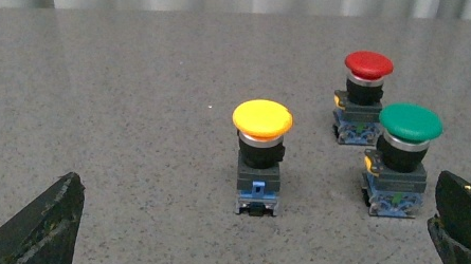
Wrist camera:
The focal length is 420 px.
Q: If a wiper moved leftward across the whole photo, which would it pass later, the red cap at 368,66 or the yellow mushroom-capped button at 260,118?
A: the yellow mushroom-capped button
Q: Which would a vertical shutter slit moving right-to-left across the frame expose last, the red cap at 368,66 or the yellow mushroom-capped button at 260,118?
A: the yellow mushroom-capped button
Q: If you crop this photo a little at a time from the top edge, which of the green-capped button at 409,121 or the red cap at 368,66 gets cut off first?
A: the red cap
